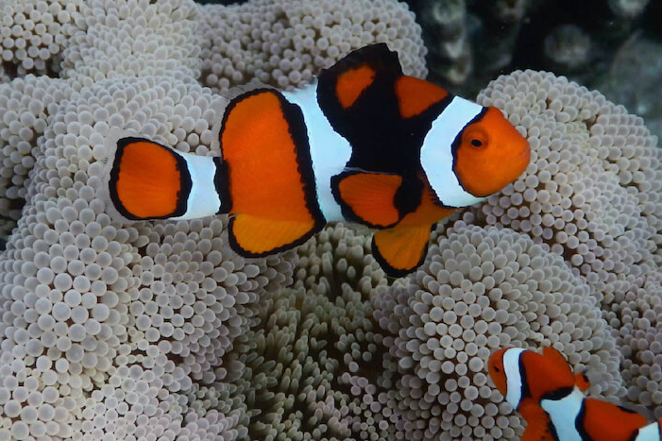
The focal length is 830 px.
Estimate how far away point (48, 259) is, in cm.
18.1
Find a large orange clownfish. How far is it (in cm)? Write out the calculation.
Pixel: (330, 163)
Endpoints: (109, 184), (524, 143)
Size in pixels = √((524 − 109)² + (184 − 143)²) = 417 px
Real size ≈ 8.0 cm
Distance = focal length × real size / size in pixels = 830 × 8.0 / 417 = 15.9 cm
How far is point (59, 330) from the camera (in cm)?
17.9
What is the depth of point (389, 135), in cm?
15.8
